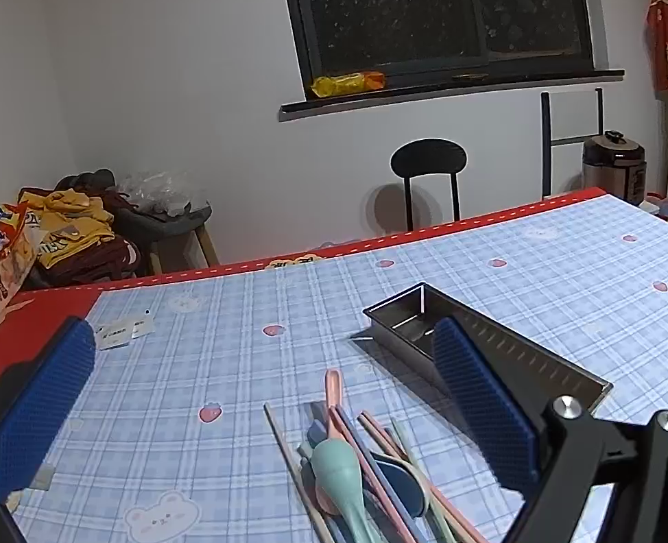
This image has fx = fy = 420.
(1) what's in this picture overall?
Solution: A gripper with blue pads is over a table holding a pile of utensils and an open tray, with chairs and a window in the background.
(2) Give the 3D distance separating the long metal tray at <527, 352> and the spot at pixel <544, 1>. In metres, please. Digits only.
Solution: 1.77
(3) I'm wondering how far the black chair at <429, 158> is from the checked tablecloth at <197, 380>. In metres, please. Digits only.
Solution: 1.05
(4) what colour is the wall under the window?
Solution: White
